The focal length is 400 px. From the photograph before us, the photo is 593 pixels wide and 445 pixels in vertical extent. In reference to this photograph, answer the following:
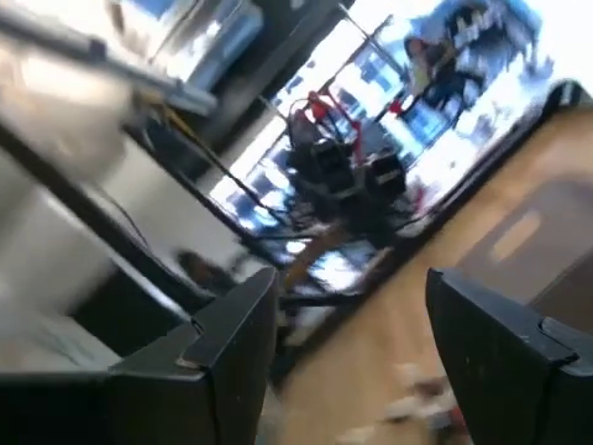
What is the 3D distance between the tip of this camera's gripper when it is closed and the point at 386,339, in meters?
0.508

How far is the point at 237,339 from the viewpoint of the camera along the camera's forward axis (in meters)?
0.070

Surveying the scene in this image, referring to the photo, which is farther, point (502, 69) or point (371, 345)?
point (502, 69)

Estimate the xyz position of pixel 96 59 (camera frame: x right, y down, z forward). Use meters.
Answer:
(-1.039, -0.849, 2.163)

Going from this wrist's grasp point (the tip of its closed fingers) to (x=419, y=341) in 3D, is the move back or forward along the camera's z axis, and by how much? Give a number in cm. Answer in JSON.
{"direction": "forward", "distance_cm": 38.8}

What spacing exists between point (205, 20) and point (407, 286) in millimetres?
2858

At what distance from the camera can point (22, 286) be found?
3.049 metres

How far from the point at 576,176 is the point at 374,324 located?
35.6cm

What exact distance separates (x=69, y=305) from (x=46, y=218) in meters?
0.682

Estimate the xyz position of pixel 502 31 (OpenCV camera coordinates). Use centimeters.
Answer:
(176.6, -163.8, 331.9)

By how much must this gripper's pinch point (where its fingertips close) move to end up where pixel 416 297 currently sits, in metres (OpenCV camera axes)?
(0.163, 0.094, 0.486)

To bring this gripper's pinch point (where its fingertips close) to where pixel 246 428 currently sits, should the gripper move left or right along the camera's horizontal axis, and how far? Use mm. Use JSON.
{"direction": "left", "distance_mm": 27}

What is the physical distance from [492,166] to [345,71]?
10.156 ft

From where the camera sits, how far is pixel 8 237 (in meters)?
3.018

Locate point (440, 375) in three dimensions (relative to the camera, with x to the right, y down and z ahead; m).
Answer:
(0.151, 0.160, 0.413)

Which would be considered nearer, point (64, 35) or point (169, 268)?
point (169, 268)

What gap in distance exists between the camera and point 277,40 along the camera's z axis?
11.151 ft

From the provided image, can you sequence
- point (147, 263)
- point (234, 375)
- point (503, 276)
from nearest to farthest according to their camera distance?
point (234, 375) → point (503, 276) → point (147, 263)

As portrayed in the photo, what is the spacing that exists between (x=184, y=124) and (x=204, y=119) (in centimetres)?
24.1

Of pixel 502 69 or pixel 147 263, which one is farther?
pixel 502 69

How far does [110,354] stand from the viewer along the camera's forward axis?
3105 mm

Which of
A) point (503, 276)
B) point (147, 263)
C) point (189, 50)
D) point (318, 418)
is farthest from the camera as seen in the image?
point (189, 50)

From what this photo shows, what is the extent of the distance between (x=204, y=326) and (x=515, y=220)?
0.415 metres

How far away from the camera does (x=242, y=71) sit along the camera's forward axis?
11.195ft

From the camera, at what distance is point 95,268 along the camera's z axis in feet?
10.589

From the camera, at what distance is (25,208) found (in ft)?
10.054

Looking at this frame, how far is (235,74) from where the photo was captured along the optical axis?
11.195 ft
